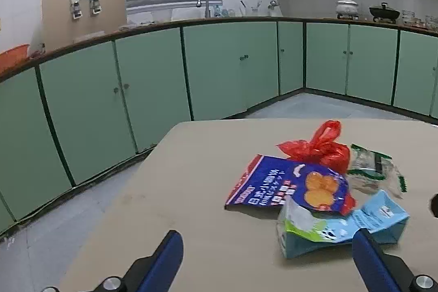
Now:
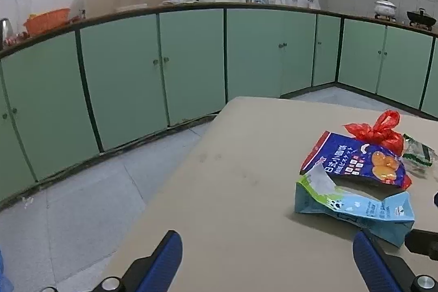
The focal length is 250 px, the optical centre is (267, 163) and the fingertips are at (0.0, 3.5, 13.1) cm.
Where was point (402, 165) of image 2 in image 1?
[345, 185]
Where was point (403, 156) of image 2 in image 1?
[348, 172]
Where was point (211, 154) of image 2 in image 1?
[135, 195]
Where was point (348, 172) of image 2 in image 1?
[275, 202]
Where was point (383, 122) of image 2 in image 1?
[322, 136]
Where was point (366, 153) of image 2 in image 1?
[300, 176]
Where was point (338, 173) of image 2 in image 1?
[264, 204]
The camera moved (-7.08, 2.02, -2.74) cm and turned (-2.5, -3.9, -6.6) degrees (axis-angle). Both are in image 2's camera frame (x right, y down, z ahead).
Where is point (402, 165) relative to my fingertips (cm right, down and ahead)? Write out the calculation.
Match in image 1: (345, 185)
Lens distortion: too large to triangulate
Estimated depth ≈ 27.3 cm
Right of the camera ≈ 16.4 cm
Down from the camera ≈ 0.2 cm
From the fingertips = (right, down, depth) - fingertips = (16.4, 0.2, 27.3) - (0.0, 3.5, 13.1) = (16.4, -3.3, 14.2) cm
Would the fingertips close on that exact spot? no
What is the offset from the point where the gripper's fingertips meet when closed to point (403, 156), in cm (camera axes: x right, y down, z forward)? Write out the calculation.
Match in image 1: (348, 172)
Lens distortion: too large to triangulate
Estimated depth ≈ 29.9 cm
Right of the camera ≈ 18.1 cm
Down from the camera ≈ -1.0 cm
From the fingertips = (right, down, depth) - fingertips = (18.1, -1.0, 29.9) - (0.0, 3.5, 13.1) = (18.1, -4.5, 16.8) cm
Would the fingertips close on that exact spot? no
